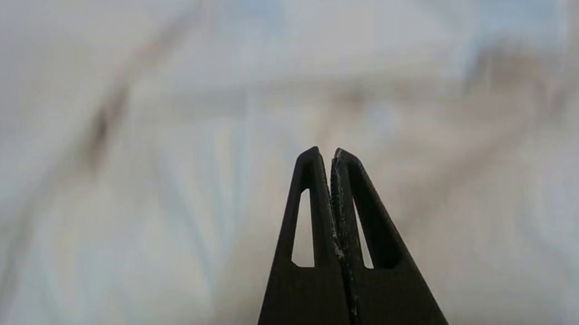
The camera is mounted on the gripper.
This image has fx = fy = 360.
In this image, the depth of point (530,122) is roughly 311 mm.
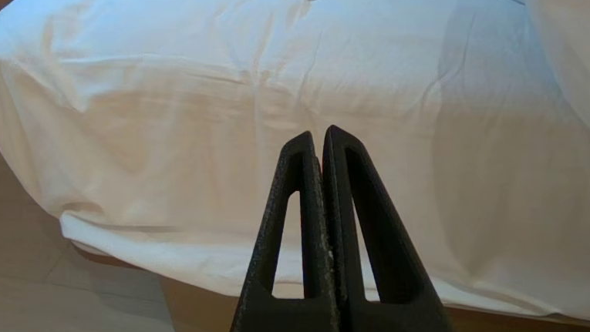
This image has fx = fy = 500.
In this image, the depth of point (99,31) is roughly 520 mm.
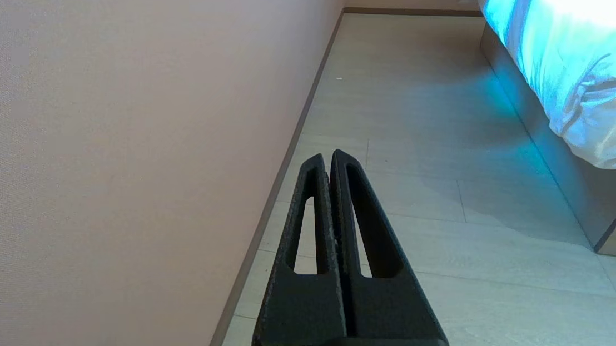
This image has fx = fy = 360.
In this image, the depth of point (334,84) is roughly 1777 mm.
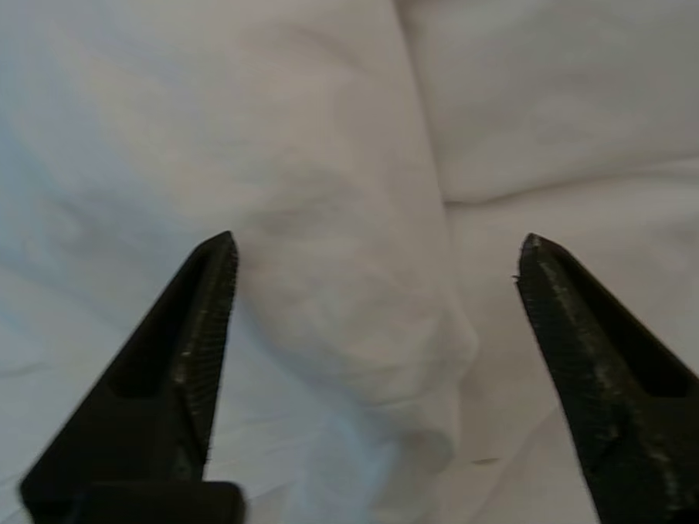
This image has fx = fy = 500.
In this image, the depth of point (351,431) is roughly 144 mm.
